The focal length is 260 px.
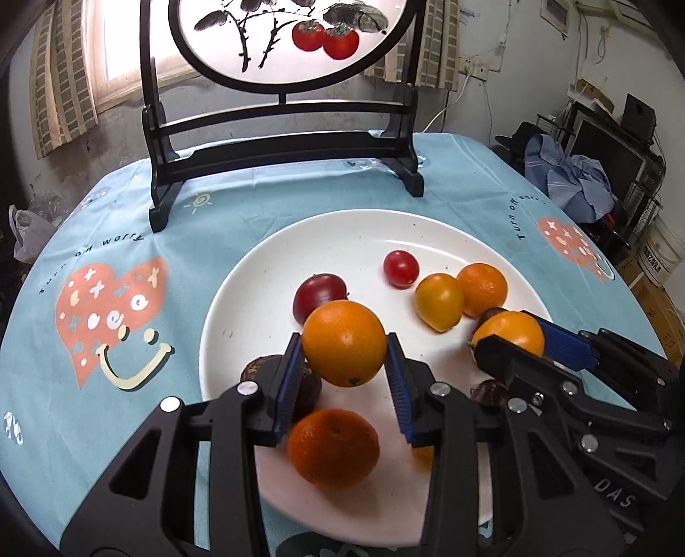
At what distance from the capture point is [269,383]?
85mm

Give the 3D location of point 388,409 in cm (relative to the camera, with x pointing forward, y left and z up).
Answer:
(14.5, -2.8, -8.5)

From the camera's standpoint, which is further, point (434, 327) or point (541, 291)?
point (541, 291)

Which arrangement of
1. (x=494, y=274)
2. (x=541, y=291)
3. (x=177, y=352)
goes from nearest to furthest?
(x=177, y=352)
(x=494, y=274)
(x=541, y=291)

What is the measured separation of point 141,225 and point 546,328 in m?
0.404

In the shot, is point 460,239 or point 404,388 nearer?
point 404,388

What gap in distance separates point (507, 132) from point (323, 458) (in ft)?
4.720

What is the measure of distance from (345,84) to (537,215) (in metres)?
0.787

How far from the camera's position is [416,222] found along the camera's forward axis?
9.56 inches

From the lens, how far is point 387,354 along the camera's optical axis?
0.111 metres

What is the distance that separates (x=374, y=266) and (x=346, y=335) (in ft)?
0.433

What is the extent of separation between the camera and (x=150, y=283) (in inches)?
7.76

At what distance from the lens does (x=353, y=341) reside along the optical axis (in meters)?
0.101

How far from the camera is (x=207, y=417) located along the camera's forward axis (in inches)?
2.61

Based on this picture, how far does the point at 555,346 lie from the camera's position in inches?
4.11

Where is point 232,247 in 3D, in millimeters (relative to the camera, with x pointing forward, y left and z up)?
(235, 105, 23)

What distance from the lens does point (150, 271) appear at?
20.5 centimetres

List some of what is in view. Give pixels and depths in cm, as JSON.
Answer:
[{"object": "yellow fruit", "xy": [440, 301], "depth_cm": 17.1}, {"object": "cherry tomato", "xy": [400, 268], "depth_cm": 20.2}, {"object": "white plate", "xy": [360, 240], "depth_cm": 23.7}, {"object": "red plum", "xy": [319, 294], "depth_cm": 16.0}, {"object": "orange", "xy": [343, 343], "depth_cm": 10.0}, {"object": "round painted screen", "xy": [285, 53], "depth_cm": 22.5}]
